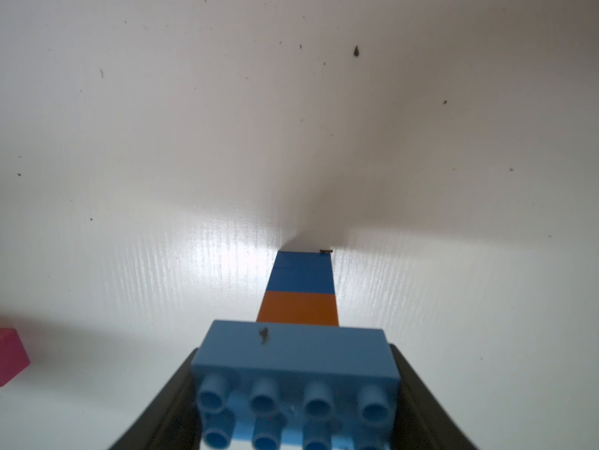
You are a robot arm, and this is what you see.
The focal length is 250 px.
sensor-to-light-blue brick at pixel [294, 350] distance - 8cm.
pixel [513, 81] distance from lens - 12cm.
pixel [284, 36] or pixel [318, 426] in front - Pixel [318, 426].
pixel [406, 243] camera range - 14cm.
